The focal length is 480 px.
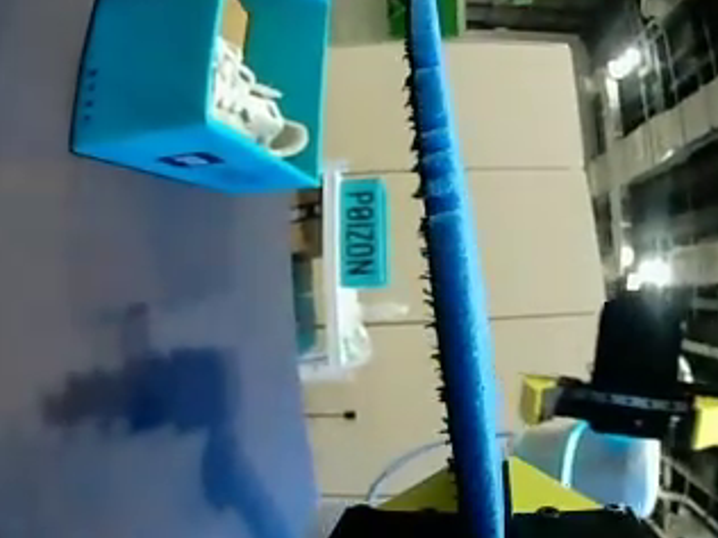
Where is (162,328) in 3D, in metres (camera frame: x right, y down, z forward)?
(-0.221, 0.062, 0.499)

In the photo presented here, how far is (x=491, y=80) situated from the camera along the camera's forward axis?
2431mm

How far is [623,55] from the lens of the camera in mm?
6733

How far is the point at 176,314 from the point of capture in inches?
20.99

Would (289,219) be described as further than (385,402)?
No

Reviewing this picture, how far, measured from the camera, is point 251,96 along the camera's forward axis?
0.502 meters

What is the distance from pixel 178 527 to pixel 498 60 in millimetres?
2639

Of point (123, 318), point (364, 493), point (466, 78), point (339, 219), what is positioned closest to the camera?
point (123, 318)

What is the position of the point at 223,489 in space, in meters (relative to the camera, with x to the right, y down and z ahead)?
(-0.199, 0.289, 0.589)

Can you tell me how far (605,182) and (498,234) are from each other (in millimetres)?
5934

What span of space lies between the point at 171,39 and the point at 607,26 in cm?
911.6

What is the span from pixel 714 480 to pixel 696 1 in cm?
675.2

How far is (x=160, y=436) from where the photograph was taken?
1.526 ft

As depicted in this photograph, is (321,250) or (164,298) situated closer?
(164,298)

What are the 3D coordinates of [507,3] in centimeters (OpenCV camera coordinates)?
(237.7, -480.9, 737.7)

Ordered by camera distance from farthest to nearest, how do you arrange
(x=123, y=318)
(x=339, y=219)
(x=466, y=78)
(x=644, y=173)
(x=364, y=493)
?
(x=644, y=173) → (x=466, y=78) → (x=364, y=493) → (x=339, y=219) → (x=123, y=318)

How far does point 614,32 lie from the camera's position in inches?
272.38

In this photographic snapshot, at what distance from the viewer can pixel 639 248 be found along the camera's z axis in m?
6.449

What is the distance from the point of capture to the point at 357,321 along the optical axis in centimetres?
189.4

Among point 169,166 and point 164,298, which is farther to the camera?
point 164,298

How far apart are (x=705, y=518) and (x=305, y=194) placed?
6.416 meters

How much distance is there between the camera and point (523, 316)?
2.192 m

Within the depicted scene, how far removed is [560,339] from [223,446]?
6.280ft
